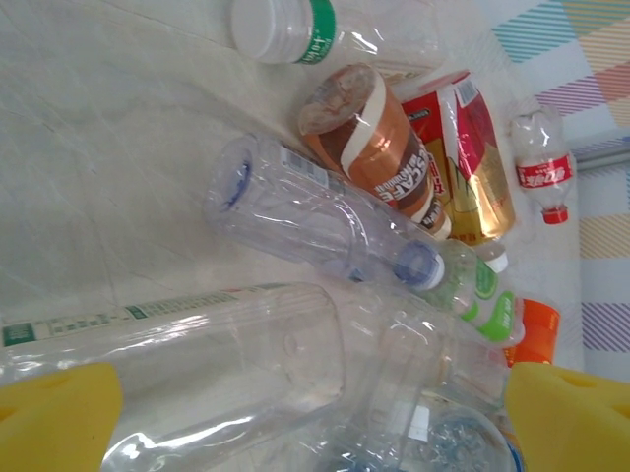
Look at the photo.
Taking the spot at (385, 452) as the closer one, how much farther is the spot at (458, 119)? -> The spot at (458, 119) sits deeper in the scene than the spot at (385, 452), by 54mm.
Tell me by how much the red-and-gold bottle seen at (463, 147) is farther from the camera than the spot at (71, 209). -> Measured from the camera, the red-and-gold bottle seen at (463, 147) sits behind the spot at (71, 209) by 135mm.
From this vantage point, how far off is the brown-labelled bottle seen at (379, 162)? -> The depth of the brown-labelled bottle seen at (379, 162) is 233mm.
